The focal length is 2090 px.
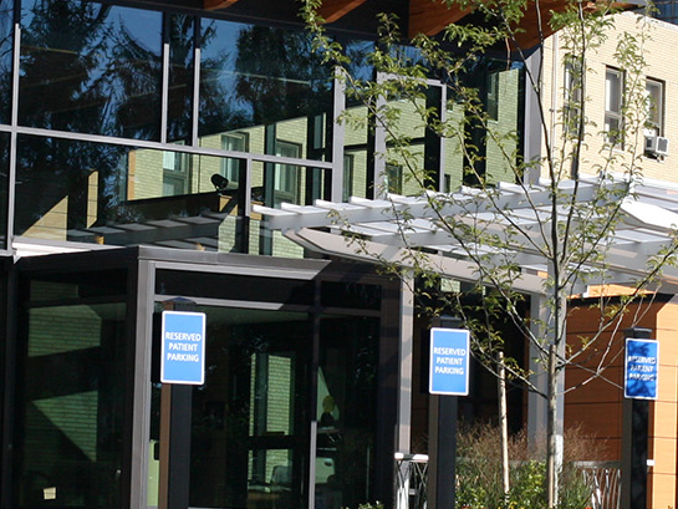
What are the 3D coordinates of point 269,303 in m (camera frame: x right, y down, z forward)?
(-0.80, 0.56, 24.16)

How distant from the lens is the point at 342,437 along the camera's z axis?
24.7m

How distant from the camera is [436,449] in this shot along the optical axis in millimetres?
14993

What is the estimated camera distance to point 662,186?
19897 millimetres

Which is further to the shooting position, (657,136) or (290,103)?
(657,136)

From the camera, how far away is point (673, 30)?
132 ft

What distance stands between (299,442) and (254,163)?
3509 millimetres

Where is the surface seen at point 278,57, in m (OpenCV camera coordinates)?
(-0.76, -2.45, 25.97)

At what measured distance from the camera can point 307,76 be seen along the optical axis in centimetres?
2613

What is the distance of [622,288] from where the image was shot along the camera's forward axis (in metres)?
26.6

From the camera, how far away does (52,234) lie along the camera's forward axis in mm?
24186

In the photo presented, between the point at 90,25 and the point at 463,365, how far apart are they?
11027 millimetres

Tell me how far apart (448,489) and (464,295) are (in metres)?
11.3

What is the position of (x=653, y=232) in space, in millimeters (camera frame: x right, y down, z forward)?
(3026, -215, 19955)

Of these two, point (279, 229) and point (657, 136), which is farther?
point (657, 136)

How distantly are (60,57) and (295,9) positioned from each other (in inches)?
128

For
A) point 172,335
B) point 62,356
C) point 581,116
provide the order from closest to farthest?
point 172,335, point 581,116, point 62,356

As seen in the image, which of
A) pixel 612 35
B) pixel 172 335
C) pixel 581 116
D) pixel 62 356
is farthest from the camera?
pixel 612 35

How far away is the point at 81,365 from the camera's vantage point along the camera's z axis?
23.7 meters

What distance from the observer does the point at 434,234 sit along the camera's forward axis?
73.0 ft

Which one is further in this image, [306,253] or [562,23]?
[306,253]

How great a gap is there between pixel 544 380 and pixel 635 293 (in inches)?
209

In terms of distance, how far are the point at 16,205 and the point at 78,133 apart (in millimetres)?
1111
